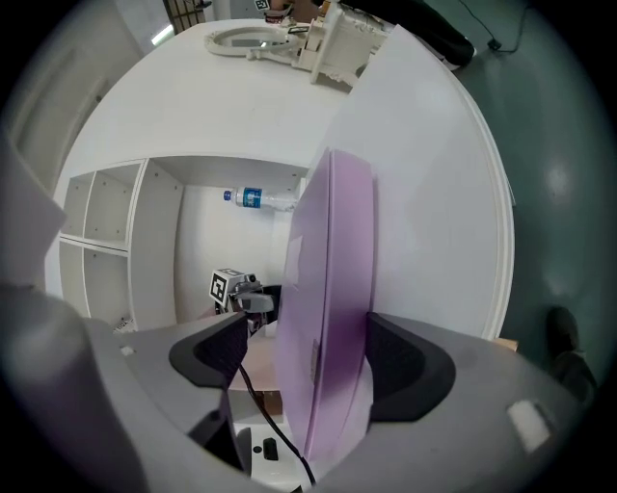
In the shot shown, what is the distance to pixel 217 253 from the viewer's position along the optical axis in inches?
22.17

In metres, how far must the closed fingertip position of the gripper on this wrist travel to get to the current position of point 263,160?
0.393

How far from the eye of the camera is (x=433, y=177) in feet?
0.202

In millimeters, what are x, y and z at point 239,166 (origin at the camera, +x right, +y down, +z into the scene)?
(-205, -234, 383)

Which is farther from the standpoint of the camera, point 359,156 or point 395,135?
point 359,156

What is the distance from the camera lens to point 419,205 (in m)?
0.071

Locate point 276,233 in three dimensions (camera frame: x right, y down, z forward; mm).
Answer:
(-131, -44, 589)

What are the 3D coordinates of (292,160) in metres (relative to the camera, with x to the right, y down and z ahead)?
(-0.044, -0.235, 0.375)

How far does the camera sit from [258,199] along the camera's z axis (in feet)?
1.377

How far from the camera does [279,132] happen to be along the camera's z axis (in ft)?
1.574

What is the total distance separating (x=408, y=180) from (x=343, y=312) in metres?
0.091

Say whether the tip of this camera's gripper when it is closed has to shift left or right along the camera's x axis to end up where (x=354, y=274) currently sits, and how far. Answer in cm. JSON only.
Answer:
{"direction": "right", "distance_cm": 3.3}

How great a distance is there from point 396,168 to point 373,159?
0.034m

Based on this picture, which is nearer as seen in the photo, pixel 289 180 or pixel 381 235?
pixel 381 235

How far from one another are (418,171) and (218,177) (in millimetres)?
585

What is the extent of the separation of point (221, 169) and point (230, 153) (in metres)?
0.099

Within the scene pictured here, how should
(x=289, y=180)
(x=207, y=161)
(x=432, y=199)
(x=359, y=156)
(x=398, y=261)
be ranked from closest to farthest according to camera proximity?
(x=432, y=199)
(x=398, y=261)
(x=359, y=156)
(x=207, y=161)
(x=289, y=180)

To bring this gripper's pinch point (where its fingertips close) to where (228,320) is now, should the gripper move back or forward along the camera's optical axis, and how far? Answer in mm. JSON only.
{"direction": "back", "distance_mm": 39}

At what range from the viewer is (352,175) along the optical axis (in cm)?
9.6

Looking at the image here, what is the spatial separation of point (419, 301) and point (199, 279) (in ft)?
2.397

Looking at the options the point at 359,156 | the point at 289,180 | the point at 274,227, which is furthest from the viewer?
the point at 274,227

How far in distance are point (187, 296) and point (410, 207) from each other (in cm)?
79.8

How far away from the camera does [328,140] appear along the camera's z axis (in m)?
0.239

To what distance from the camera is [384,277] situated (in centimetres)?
9.4

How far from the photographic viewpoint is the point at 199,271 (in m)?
0.543

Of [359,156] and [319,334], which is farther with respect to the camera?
[359,156]

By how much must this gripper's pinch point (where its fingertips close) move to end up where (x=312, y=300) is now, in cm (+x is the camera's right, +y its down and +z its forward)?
(1.0, -1.5, -1.3)
